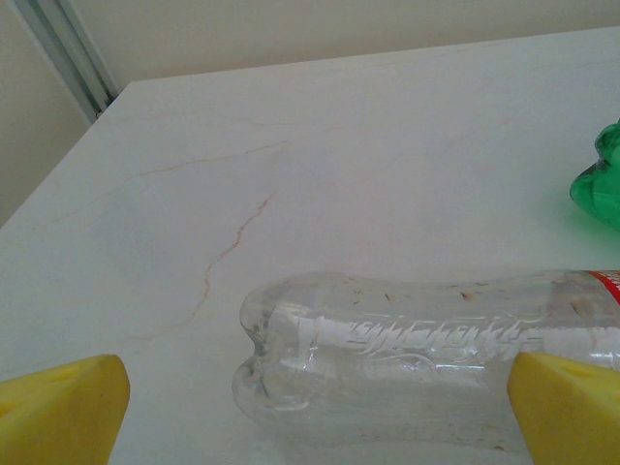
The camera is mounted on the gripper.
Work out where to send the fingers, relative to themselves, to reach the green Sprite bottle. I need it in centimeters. Right: 13.7 centimeters, then up: 1.1 centimeters, then forward: 10.7 centimeters.
